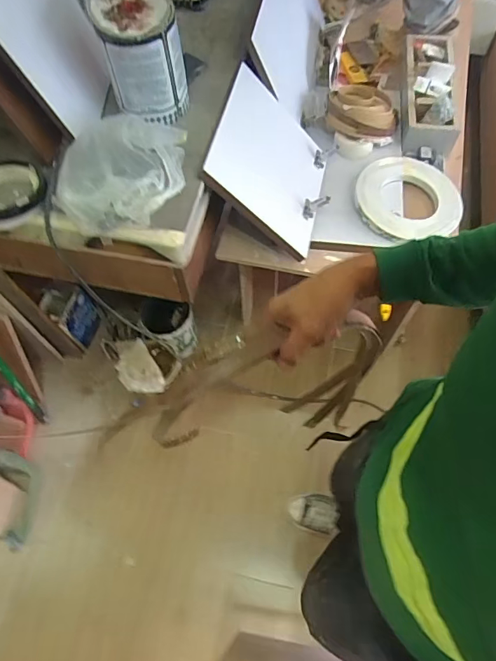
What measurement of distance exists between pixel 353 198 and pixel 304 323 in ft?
2.465

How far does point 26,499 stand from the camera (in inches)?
53.49

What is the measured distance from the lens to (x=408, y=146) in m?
1.205

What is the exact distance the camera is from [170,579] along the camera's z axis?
131.6cm

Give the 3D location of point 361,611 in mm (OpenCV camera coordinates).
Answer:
(162, 403, 630)

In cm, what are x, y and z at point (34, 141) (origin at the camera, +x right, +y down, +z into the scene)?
(-43.5, -38.6, 89.8)

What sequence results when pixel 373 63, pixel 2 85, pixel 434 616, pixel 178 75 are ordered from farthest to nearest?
1. pixel 373 63
2. pixel 178 75
3. pixel 2 85
4. pixel 434 616

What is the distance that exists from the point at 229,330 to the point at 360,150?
0.682m

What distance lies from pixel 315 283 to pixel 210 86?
0.798m

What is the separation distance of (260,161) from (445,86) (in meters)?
0.574

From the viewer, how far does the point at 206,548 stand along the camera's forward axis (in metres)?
1.364

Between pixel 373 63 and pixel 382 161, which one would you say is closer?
pixel 382 161

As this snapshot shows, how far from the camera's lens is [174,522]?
1.386m

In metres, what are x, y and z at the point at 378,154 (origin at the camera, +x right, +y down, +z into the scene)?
(0.356, -0.484, 1.207)

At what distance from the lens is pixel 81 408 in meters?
1.558

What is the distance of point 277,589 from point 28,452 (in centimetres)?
89.0

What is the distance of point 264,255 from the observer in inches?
44.49

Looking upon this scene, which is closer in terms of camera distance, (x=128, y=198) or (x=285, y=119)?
(x=128, y=198)

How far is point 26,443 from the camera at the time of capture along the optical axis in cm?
143.5

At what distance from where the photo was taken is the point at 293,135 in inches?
44.77

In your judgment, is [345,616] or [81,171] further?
[81,171]

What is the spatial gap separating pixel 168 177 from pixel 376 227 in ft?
1.819

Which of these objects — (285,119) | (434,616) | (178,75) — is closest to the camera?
(434,616)
